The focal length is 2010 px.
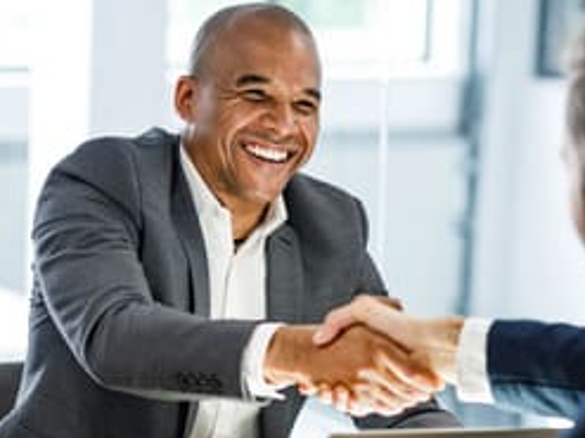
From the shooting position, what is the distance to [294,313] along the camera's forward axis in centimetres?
319

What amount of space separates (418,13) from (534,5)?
2.09 ft

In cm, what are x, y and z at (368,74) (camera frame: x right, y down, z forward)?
(26, -50, 706)

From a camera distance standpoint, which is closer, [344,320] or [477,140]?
[344,320]

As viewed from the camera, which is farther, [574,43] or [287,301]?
[287,301]

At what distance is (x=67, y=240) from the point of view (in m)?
3.05

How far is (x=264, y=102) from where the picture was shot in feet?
10.4

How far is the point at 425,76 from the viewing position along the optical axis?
7.67m

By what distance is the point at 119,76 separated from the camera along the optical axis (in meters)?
4.57

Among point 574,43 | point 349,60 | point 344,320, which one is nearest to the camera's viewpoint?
point 574,43

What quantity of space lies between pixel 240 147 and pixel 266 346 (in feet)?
1.42

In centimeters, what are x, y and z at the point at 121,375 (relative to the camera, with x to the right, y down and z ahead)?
(-25, 23, 290)

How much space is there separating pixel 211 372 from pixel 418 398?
297 mm

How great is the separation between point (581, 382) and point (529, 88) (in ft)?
17.7

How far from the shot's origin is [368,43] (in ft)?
23.0

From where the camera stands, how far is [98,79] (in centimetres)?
456

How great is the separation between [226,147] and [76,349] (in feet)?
1.38

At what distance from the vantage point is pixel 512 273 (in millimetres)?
7951

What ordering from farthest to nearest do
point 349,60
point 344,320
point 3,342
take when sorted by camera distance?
point 349,60
point 3,342
point 344,320

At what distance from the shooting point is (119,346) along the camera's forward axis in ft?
9.51

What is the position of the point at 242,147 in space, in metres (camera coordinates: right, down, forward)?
(-0.08, -0.11, 3.15)

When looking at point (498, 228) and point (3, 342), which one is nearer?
point (3, 342)

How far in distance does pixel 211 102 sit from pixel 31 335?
465 millimetres
